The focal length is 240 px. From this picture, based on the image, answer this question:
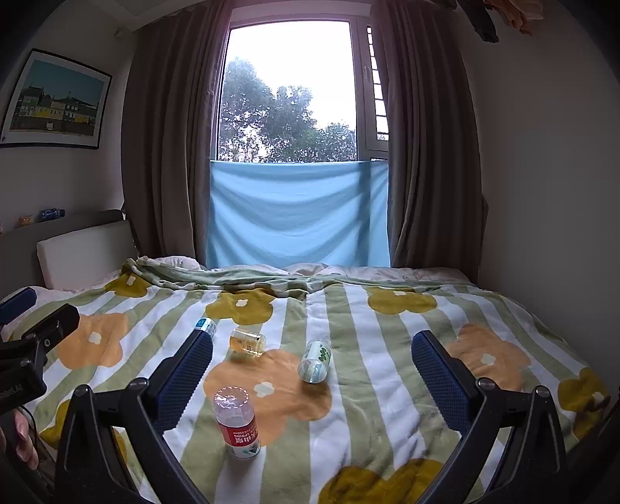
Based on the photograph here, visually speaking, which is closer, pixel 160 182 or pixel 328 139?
pixel 160 182

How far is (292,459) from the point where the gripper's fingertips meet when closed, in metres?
0.315

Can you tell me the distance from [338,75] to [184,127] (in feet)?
3.188

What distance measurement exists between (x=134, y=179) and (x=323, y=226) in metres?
1.184

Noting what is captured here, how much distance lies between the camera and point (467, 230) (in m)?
1.152

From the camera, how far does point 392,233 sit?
123.9cm

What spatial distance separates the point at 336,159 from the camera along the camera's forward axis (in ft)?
4.264

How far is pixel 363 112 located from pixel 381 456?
5.007ft

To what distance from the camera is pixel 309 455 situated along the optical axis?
0.293 metres

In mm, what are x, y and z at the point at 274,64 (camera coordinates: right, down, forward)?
(-227, -1272, 1102)

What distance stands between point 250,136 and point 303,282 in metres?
0.962

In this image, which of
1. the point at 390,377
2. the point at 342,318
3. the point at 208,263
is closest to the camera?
the point at 390,377

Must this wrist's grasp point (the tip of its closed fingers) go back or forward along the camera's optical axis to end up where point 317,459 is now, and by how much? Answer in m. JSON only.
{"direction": "forward", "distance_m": 0.152}

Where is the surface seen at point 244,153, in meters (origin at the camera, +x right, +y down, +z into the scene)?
(-0.391, -0.668, 1.273)

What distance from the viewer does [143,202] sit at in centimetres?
109.7

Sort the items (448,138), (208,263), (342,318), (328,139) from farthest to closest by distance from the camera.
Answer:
(208,263) > (328,139) > (448,138) > (342,318)

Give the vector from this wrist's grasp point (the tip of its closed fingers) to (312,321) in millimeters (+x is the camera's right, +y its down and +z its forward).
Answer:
(8, 135, 587)

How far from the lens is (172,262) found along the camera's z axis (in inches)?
38.62

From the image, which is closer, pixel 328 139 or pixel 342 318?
pixel 342 318

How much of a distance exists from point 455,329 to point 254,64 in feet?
5.727

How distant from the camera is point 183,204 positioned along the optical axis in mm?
1091

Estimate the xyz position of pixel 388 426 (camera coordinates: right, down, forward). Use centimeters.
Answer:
(14.2, 28.8, 33.9)

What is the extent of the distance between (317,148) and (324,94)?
37.4 centimetres

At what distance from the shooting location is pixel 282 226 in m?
1.350

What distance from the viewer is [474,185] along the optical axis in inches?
41.61

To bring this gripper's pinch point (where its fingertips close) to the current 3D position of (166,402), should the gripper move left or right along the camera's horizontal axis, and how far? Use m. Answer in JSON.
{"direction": "left", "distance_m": 0.052}

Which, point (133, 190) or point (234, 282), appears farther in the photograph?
point (133, 190)
